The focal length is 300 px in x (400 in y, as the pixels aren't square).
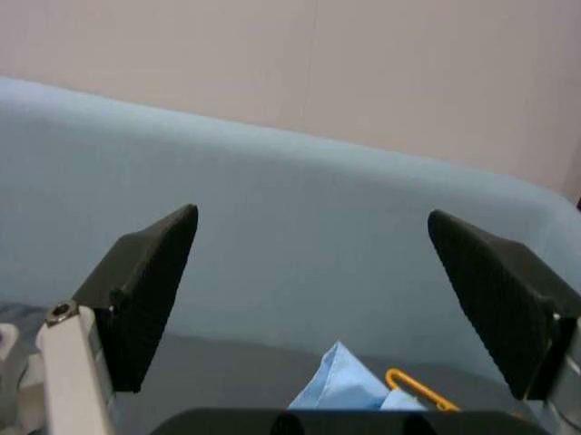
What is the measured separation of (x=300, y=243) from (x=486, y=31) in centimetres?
56.3

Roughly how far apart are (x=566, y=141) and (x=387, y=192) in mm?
507

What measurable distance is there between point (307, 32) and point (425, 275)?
0.494 m

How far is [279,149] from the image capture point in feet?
2.007

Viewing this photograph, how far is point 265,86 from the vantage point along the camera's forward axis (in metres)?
0.689

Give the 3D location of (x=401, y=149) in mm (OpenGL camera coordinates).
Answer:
(289, 132, -748)

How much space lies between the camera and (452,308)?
0.685 metres

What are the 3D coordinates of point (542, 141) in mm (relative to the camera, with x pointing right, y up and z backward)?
(639, 146, -732)

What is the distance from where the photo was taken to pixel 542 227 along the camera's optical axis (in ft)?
2.072

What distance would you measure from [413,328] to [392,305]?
7.2 centimetres

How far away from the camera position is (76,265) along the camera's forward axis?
0.640 m

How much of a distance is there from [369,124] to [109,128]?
22.68 inches

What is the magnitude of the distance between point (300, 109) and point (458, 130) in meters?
0.403

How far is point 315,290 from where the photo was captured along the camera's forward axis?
0.674m

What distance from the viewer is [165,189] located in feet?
1.993

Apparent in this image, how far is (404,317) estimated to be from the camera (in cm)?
69.4

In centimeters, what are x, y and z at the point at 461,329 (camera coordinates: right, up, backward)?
(41.6, -19.9, -70.0)

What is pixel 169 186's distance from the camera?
606 mm
